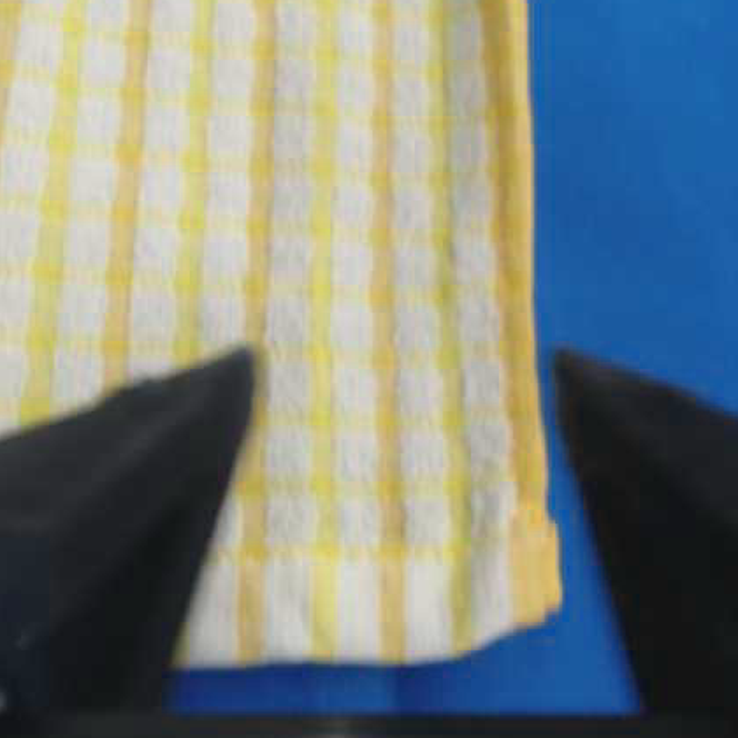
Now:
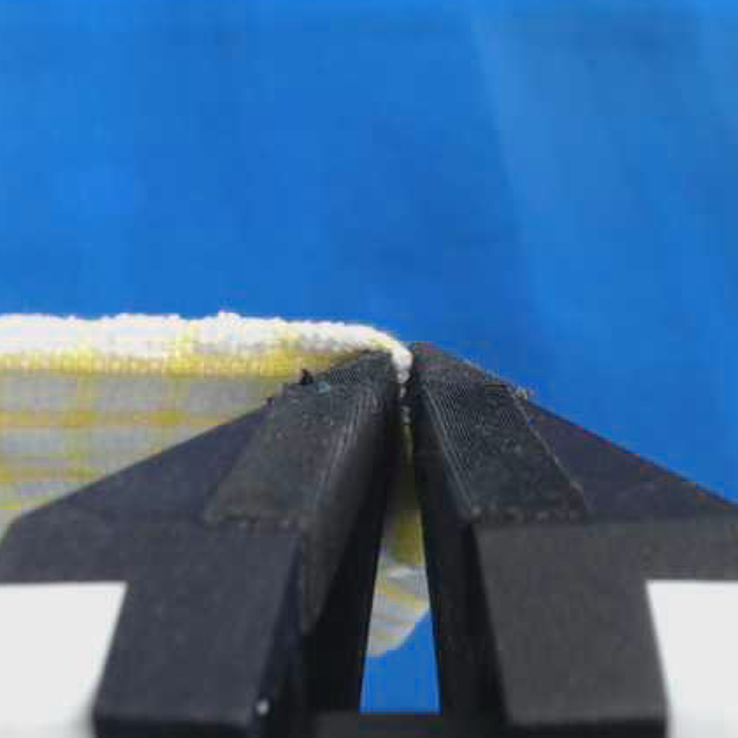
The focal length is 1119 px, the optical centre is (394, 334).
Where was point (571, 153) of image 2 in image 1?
out of view
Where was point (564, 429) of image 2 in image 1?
on the gripper
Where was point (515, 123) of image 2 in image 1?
out of view
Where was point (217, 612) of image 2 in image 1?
on the gripper
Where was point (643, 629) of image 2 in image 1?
on the gripper
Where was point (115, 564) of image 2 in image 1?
on the gripper
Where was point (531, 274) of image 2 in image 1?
out of view
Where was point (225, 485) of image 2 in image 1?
on the gripper
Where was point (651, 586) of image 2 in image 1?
on the gripper
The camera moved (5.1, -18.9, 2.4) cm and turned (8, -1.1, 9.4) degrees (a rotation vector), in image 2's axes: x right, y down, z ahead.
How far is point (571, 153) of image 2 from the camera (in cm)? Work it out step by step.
In image 1: out of view, so can't triangulate
Depth by eye ≈ 37.9 cm
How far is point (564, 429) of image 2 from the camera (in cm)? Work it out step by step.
In image 1: it moves with the camera, so can't triangulate
Depth by eye ≈ 11.9 cm
